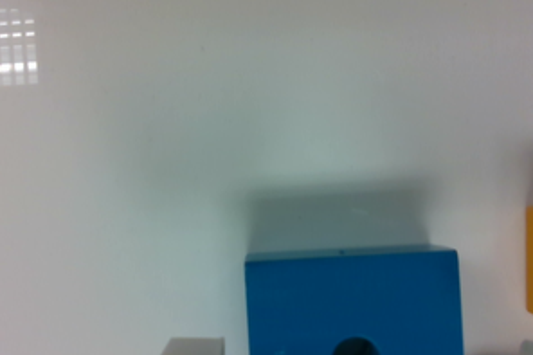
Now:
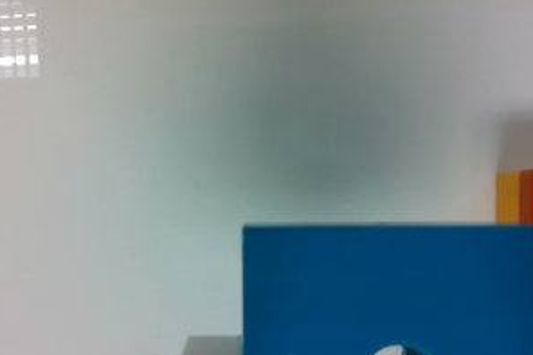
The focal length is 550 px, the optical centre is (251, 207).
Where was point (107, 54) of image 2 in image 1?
[110, 65]
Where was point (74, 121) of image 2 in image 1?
[74, 135]
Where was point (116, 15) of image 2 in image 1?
[121, 23]
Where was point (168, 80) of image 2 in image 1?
[175, 94]
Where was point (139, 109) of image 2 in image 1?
[143, 124]
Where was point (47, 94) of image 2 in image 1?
[46, 106]
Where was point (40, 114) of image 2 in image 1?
[38, 127]
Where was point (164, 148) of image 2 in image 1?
[169, 167]
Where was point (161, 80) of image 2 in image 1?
[167, 94]
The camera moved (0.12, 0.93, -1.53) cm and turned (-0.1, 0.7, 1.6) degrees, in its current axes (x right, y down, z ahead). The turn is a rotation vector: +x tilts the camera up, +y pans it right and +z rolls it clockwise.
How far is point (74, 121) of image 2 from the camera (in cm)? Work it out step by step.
Match in image 1: (74, 135)
Lens distortion: small
Corrected for the turn = (74, 135) rotated by (0.1, -0.7, -1.6) degrees = (65, 139)
Shift in y = 139 − 121 = 18 px
Pixels from centre = 139 − 207 = -68 px
Depth = (focal length × move down − pixels from centre × move ahead) / shift = (550 × 0.93 − (-68) × (-1.53)) / 18 = (511.5 − 104.04) / 18 = 407.46 / 18 = 22.6 cm
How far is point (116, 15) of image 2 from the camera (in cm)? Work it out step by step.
Match in image 1: (121, 23)
Lens distortion: small
Corrected for the turn = (121, 23) rotated by (0.1, -0.7, -1.6) degrees = (109, 25)
Shift in y = 25 − 15 = 10 px
Pixels from centre = 25 − 207 = -182 px
Depth = (focal length × move down − pixels from centre × move ahead) / shift = (550 × 0.93 − (-182) × (-1.53)) / 10 = (511.5 − 278.46) / 10 = 233.04 / 10 = 23.3 cm
